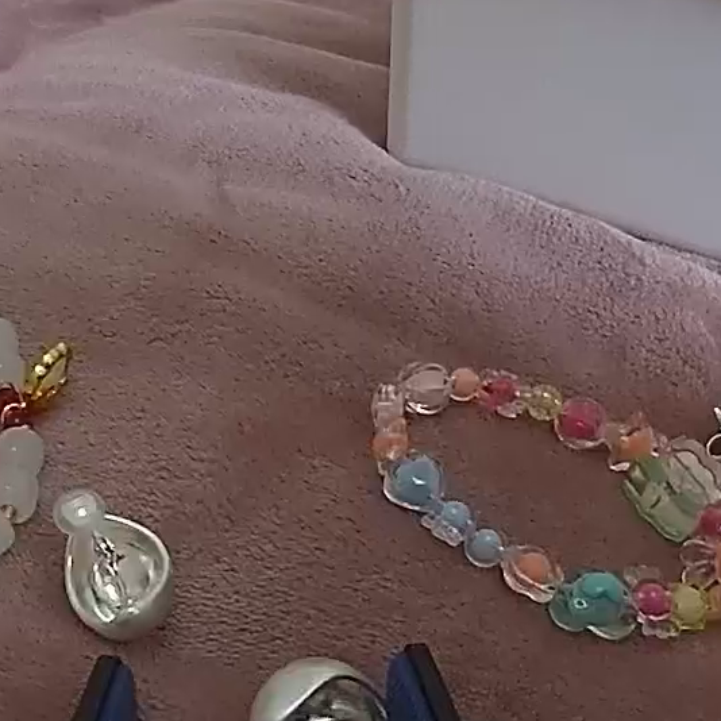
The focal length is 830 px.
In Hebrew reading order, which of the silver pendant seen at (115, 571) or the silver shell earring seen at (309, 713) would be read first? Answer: The silver shell earring
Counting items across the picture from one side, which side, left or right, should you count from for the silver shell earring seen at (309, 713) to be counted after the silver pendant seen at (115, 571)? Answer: Left
